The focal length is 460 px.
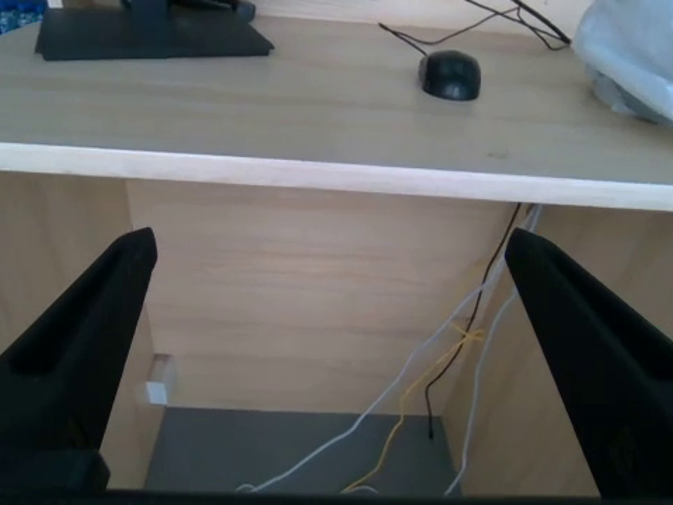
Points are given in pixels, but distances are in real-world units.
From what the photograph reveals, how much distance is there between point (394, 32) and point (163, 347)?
31.01 inches

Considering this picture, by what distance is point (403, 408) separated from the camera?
1137 mm

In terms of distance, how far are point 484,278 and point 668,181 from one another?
0.629 meters

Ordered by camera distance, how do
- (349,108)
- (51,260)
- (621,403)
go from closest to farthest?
(621,403)
(349,108)
(51,260)

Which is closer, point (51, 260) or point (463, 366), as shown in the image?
point (51, 260)

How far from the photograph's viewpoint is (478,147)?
1.030 ft

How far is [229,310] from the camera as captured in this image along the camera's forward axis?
937 mm

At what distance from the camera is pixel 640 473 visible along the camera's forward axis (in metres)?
0.081

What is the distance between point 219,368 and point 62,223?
58.8 centimetres

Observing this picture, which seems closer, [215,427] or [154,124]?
[154,124]

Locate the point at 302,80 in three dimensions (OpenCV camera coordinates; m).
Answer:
(-0.031, -0.153, 0.406)

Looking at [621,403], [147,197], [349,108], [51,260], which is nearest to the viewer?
[621,403]

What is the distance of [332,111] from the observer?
34.5 cm

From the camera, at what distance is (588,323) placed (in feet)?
0.319

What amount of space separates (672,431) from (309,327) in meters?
0.925

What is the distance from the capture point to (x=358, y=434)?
1102 mm

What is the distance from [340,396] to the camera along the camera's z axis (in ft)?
3.710

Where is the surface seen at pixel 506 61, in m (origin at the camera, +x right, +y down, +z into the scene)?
(0.195, -0.219, 0.536)

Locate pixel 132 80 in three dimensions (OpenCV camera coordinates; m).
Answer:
(-0.166, -0.139, 0.358)

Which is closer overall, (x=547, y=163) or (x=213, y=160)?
(x=213, y=160)

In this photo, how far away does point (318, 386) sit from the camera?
3.611ft

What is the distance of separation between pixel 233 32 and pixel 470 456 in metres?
0.971

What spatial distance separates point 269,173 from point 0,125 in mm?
173
